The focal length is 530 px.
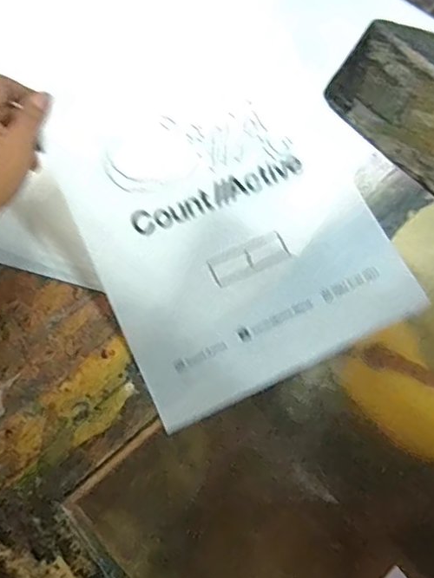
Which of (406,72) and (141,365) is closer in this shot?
(406,72)

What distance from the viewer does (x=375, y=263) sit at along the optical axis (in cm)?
50.0

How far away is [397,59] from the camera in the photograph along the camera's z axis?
0.159 m

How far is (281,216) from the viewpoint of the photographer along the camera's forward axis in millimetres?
516

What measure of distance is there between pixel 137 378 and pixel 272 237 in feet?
0.607

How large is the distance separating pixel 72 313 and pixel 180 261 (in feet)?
0.367

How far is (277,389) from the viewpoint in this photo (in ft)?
1.534

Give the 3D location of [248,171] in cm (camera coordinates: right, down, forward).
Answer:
(3.2, -11.7, 51.9)

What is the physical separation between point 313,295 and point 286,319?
36mm

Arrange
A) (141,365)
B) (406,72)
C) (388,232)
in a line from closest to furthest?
(406,72) → (141,365) → (388,232)

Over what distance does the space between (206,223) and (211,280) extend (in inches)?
2.21

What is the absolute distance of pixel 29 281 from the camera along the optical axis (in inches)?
19.87

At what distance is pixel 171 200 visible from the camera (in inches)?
19.63

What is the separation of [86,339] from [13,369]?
68 mm

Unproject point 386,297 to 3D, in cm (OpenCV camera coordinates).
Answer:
(15.8, 0.8, 48.6)

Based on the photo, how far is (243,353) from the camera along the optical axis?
47.8cm

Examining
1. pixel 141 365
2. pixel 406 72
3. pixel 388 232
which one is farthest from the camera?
pixel 388 232

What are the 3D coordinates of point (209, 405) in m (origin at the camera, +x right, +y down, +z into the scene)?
(-0.006, 0.102, 0.464)

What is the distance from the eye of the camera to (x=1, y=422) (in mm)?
461

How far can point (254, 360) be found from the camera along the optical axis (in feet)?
1.560

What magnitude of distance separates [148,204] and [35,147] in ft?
0.371
